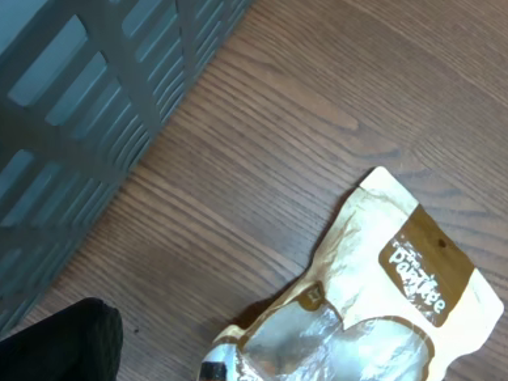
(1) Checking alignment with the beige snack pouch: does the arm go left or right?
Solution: Right
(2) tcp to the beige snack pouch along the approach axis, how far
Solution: 0.152 metres
